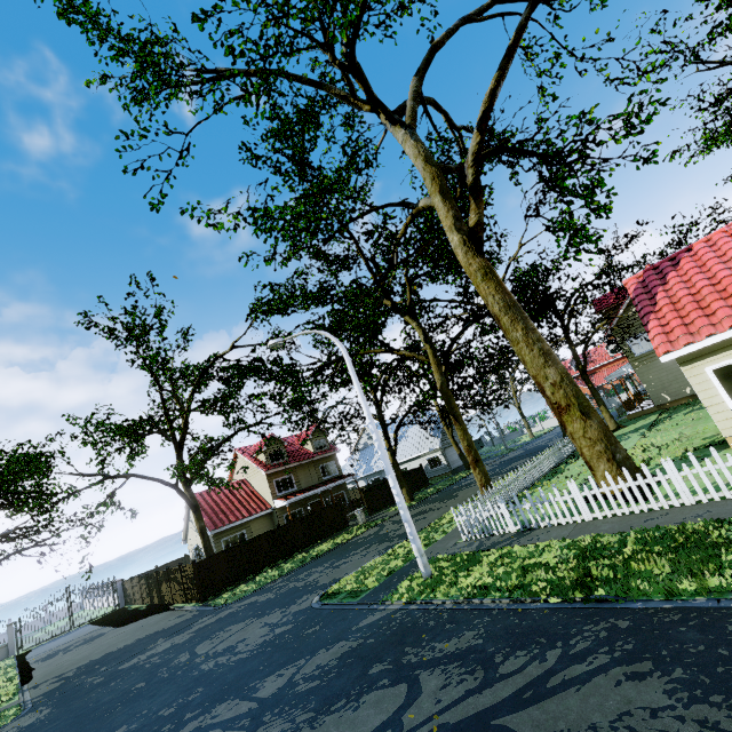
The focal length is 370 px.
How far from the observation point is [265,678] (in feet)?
27.1

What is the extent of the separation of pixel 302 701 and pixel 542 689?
4.43 m

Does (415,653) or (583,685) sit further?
(415,653)

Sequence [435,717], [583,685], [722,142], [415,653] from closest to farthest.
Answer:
1. [583,685]
2. [435,717]
3. [415,653]
4. [722,142]

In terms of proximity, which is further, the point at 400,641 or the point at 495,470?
the point at 495,470

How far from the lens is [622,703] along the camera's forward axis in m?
4.20

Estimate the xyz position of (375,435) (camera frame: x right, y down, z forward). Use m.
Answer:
(0.31, 2.19, 11.59)

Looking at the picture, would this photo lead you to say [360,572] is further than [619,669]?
Yes

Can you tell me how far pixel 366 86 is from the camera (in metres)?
15.5

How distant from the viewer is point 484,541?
1173 centimetres

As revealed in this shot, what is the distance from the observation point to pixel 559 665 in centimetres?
520

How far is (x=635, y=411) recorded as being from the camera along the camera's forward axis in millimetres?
27844

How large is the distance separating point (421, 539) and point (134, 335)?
1901 centimetres

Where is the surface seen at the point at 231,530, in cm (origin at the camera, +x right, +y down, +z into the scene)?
(-1053, 1286, 2869)

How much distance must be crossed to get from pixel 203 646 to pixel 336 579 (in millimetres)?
4996

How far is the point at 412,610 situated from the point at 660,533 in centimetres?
575

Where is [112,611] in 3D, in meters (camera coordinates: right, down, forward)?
(-23.12, 22.39, 33.41)

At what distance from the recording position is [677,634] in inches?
194

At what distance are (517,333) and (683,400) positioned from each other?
70.6 ft

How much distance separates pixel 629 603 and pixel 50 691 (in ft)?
67.4

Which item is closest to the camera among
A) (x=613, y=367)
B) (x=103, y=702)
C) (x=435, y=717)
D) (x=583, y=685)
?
(x=583, y=685)

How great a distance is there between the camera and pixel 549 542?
31.7 ft

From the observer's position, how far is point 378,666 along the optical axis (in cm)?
700
